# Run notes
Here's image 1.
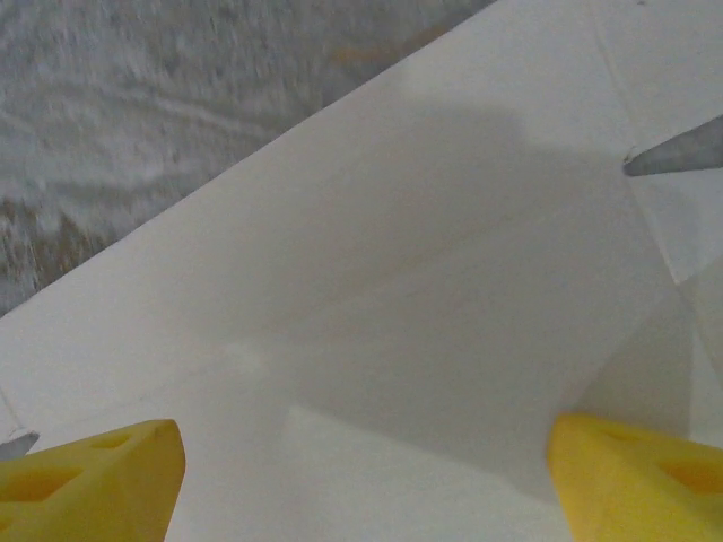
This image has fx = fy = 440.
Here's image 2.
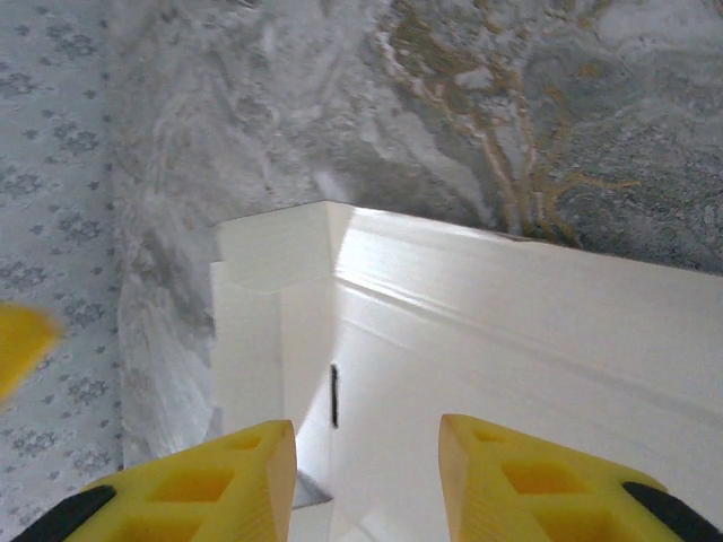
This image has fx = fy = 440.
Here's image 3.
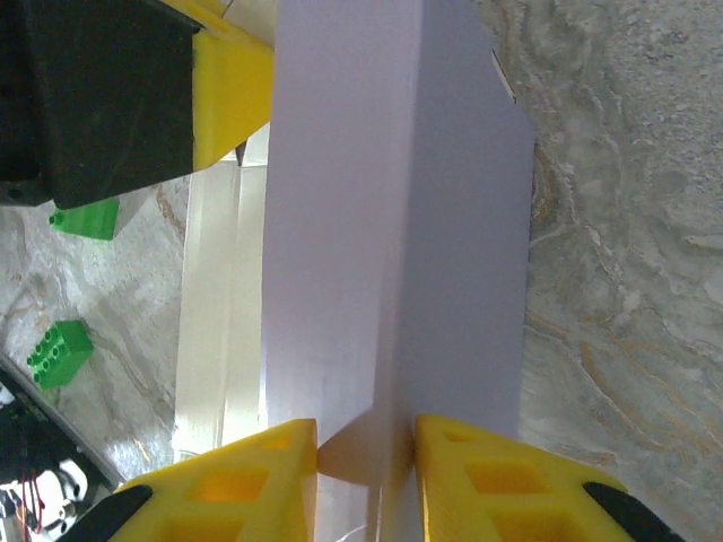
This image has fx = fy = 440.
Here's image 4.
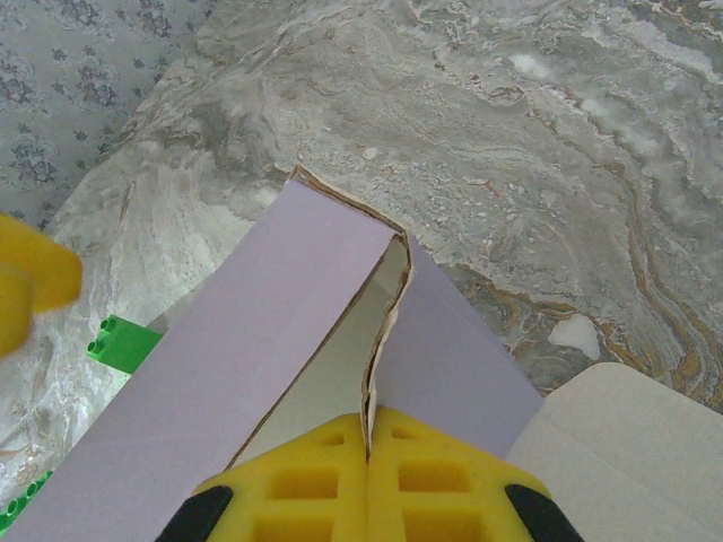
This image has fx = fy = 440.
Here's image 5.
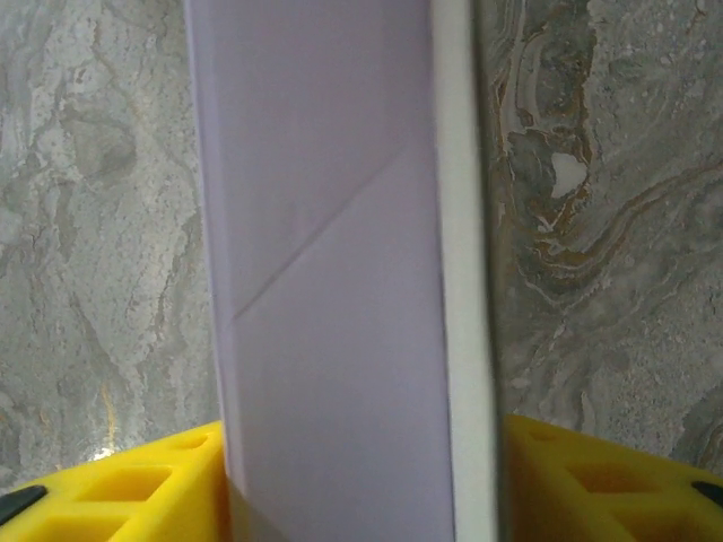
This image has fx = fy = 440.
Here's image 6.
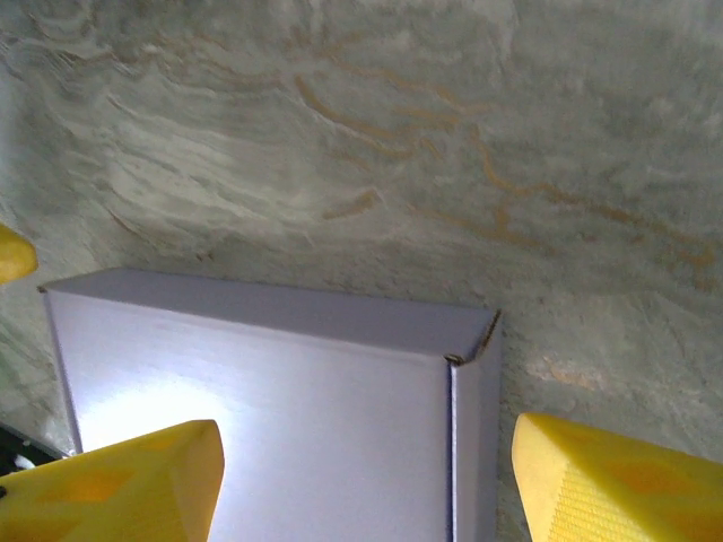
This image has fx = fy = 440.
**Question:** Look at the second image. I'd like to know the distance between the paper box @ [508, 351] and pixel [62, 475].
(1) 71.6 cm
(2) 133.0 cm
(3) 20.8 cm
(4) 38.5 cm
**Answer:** (1) 71.6 cm

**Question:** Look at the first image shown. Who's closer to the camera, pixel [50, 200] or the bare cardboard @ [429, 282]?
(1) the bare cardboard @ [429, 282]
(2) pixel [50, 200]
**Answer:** (1) the bare cardboard @ [429, 282]

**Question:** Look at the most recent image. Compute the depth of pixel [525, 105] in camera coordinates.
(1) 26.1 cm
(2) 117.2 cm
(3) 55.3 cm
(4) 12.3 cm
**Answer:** (4) 12.3 cm

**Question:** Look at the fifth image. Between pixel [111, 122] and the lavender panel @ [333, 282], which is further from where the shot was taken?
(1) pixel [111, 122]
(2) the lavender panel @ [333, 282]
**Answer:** (1) pixel [111, 122]

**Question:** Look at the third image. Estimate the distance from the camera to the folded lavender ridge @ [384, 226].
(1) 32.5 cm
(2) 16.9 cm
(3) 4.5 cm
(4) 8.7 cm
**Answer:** (4) 8.7 cm

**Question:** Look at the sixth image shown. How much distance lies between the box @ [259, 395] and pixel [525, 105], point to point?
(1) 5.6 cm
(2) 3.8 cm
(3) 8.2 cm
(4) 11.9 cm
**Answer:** (4) 11.9 cm

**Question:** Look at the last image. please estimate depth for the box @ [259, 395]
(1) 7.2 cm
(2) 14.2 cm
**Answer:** (2) 14.2 cm

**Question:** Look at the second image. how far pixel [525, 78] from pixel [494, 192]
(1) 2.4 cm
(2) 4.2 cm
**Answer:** (2) 4.2 cm

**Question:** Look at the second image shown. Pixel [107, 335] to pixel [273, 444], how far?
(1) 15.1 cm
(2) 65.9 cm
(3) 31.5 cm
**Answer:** (2) 65.9 cm

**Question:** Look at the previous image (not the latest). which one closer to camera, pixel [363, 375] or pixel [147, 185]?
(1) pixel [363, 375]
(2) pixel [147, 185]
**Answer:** (1) pixel [363, 375]

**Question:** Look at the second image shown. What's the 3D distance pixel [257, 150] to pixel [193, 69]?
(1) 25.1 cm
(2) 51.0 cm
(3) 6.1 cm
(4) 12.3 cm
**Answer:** (4) 12.3 cm

